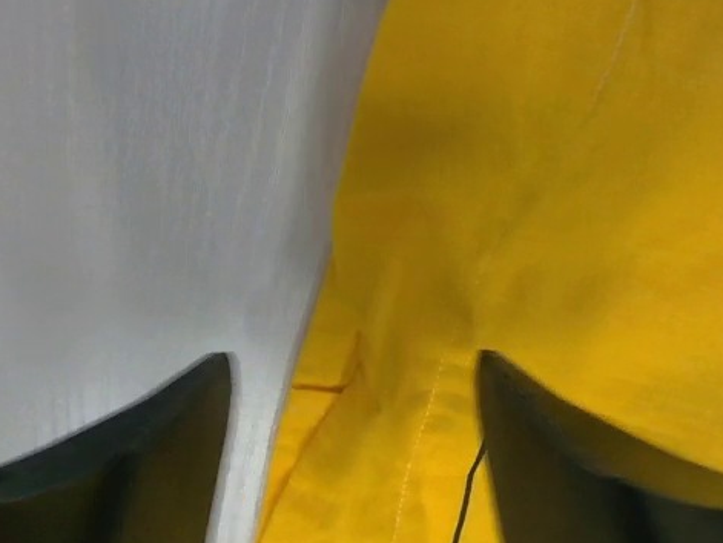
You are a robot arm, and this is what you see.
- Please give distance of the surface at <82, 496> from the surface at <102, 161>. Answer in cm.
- 9.0 centimetres.
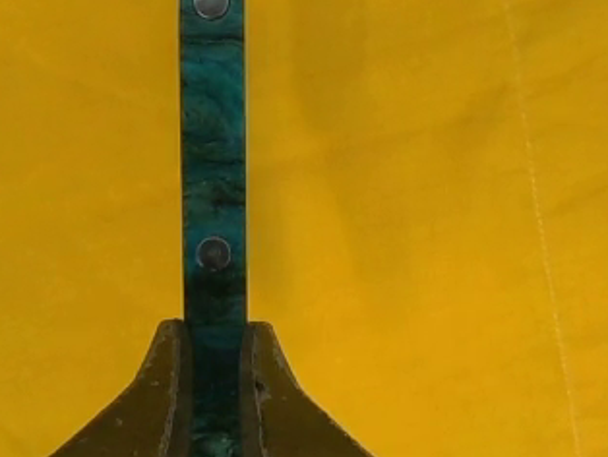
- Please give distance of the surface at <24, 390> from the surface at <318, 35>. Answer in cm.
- 13.1 centimetres.
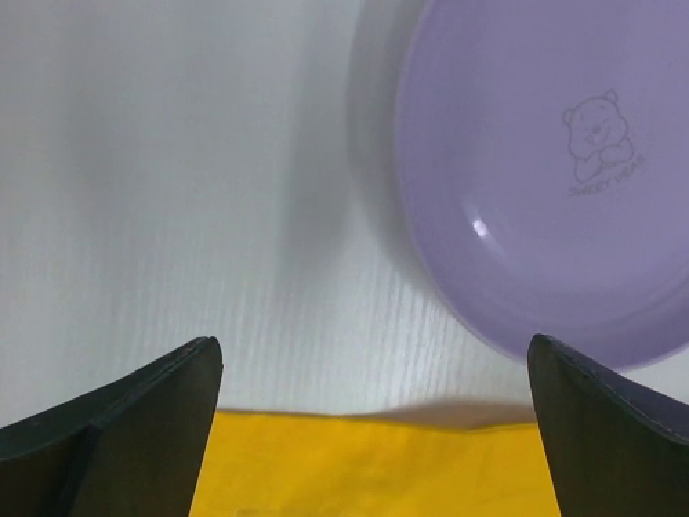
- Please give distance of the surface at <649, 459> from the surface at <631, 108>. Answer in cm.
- 19.9 centimetres.
